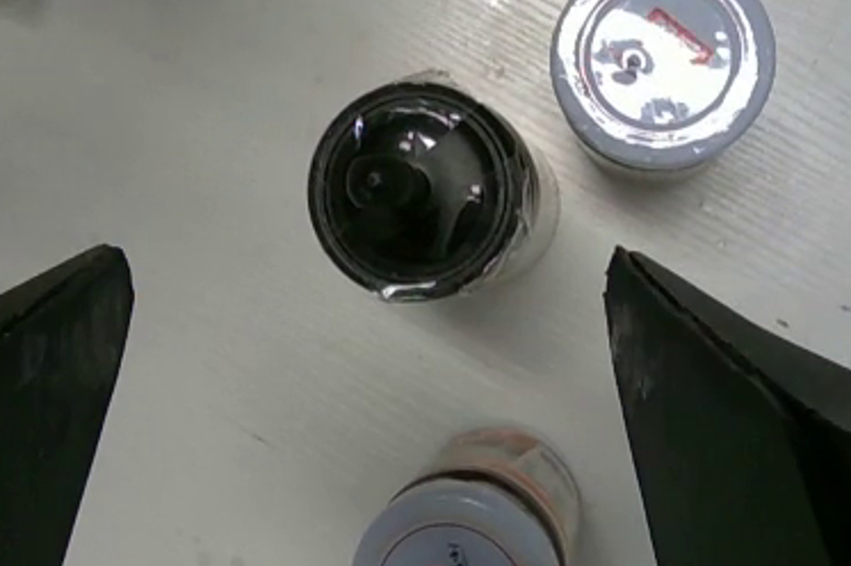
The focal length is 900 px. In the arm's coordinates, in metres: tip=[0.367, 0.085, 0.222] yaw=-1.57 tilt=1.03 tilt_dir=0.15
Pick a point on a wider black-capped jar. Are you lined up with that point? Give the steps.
Wider black-capped jar: at (432, 201)
Going straight down, the gripper lands at: (466, 276)
Offset right in the picture ≈ -0.009 m
Offset up in the picture ≈ 0.020 m
Picture right, in the arm's axes = (cos(yaw), sin(yaw)) = (cos(-1.57), sin(-1.57)) = (0.001, -1.000)
Picture up, in the arm's axes = (-sin(yaw), cos(yaw)) = (1.000, 0.001)
Move = offset right × picture right + offset up × picture up = -0.009 × (0.001, -1.000) + 0.020 × (1.000, 0.001) = (0.020, 0.009) m
New position = tip + move = (0.367, 0.085) + (0.020, 0.009) = (0.387, 0.094) m
Length of the move = √(0.020² + 0.009²) = 0.022 m
Lined up (within 0.02 m)? 0.022 ≥ 0.02, so no
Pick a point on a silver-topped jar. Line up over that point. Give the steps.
Silver-topped jar: at (665, 37)
Going straight down, the gripper lands at: (466, 276)
Offset right in the picture ≈ 0.054 m
Offset up in the picture ≈ 0.066 m
Picture right, in the arm's axes = (cos(yaw), sin(yaw)) = (cos(-1.57), sin(-1.57)) = (0.001, -1.000)
Picture up, in the arm's axes = (-sin(yaw), cos(yaw)) = (1.000, 0.001)
Move = offset right × picture right + offset up × picture up = 0.054 × (0.001, -1.000) + 0.066 × (1.000, 0.001) = (0.066, -0.054) m
New position = tip + move = (0.367, 0.085) + (0.066, -0.054) = (0.433, 0.031) m
Length of the move = √(0.066² + (-0.054)²) = 0.085 m
Lined up to begin with (within 0.02 m)? 0.085 ≥ 0.02, so no
